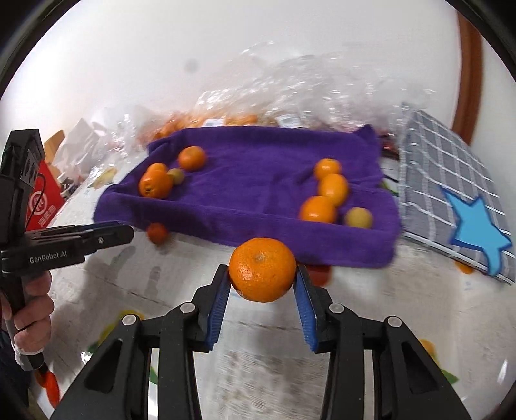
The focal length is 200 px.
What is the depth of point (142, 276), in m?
0.167
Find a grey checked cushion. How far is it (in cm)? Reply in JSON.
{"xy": [431, 219], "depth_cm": 16.3}
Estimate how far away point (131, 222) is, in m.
0.214
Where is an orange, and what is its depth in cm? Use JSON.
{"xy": [262, 266], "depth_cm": 10.5}
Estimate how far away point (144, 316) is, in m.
0.137
